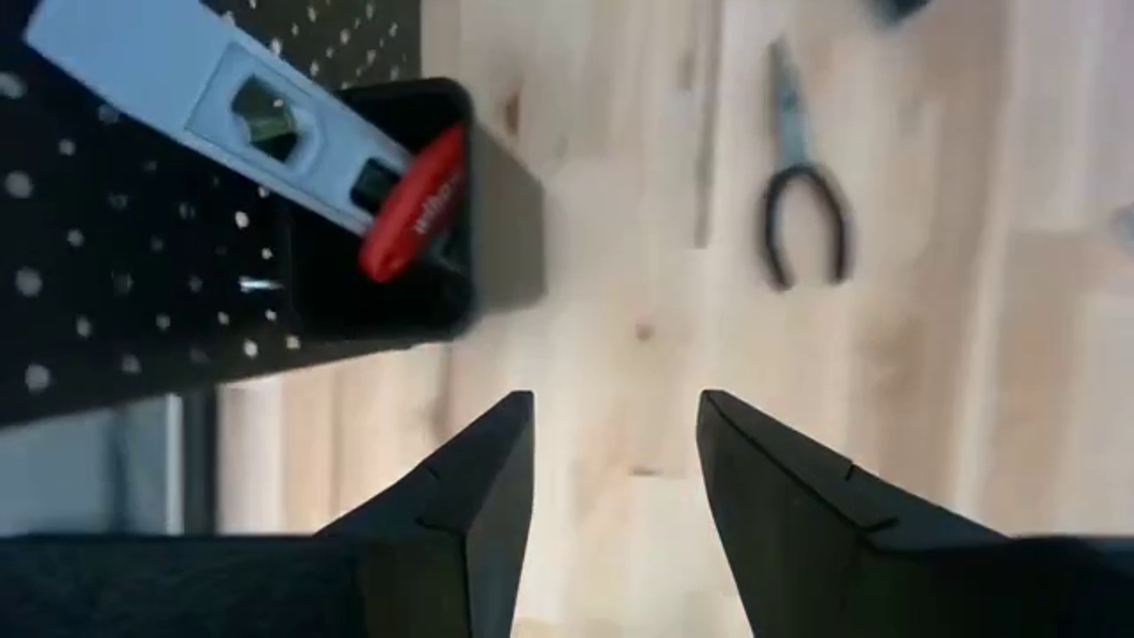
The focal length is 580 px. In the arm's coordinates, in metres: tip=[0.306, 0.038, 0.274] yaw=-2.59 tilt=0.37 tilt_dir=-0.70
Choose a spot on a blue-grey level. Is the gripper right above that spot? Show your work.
Blue-grey level: pixel (215, 89)
Where the gripper would land: (641, 355)
Error right in the image ≈ -0.127 m
Error up in the image ≈ 0.093 m
Image right, in the arm's axes = (cos(yaw), sin(yaw)) = (cos(-2.59), sin(-2.59)) = (-0.852, -0.524)
Image up, in the arm's axes = (-sin(yaw), cos(yaw)) = (0.524, -0.852)
Move = error right × image right + error up × image up = -0.127 × (-0.852, -0.524) + 0.093 × (0.524, -0.852) = (0.157, -0.013) m
New position = tip + move = (0.306, 0.038) + (0.157, -0.013) = (0.463, 0.025) m
Length of the move = √(0.157² + (-0.013)²) = 0.158 m
Lined up (within 0.02 m)? 0.158 ≥ 0.02, so no
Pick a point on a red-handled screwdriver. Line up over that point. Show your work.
Red-handled screwdriver: pixel (413, 202)
Where the gripper would land: (641, 355)
Error right in the image ≈ -0.085 m
Error up in the image ≈ 0.068 m
Image right, in the arm's axes = (cos(yaw), sin(yaw)) = (cos(-2.59), sin(-2.59)) = (-0.852, -0.524)
Image up, in the arm's axes = (-sin(yaw), cos(yaw)) = (0.524, -0.852)
Move = error right × image right + error up × image up = -0.085 × (-0.852, -0.524) + 0.068 × (0.524, -0.852) = (0.108, -0.013) m
New position = tip + move = (0.306, 0.038) + (0.108, -0.013) = (0.414, 0.025) m
Length of the move = √(0.108² + (-0.013)²) = 0.109 m
Already lined up (within 0.02 m)? 0.109 ≥ 0.02, so no
